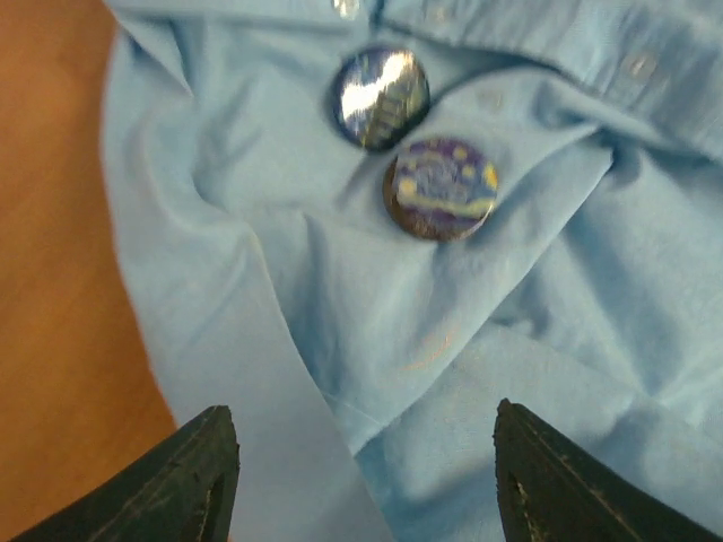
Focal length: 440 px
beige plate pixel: not in view
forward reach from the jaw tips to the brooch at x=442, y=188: 9.7 centimetres
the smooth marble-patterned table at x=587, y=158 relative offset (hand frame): not in frame
